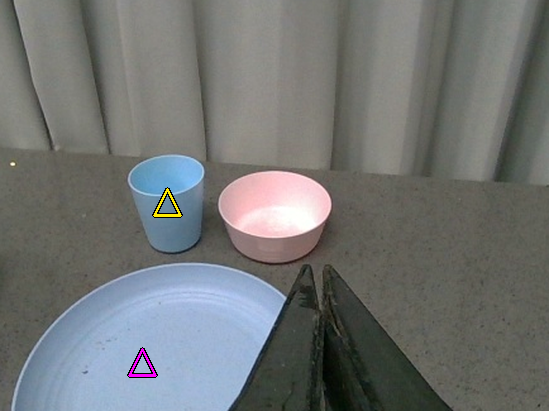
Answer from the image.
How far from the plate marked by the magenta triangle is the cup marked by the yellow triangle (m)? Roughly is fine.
~0.15 metres.
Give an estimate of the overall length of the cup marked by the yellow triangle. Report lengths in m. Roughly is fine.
~0.10 metres.
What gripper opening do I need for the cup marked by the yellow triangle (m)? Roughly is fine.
~0.07 metres.
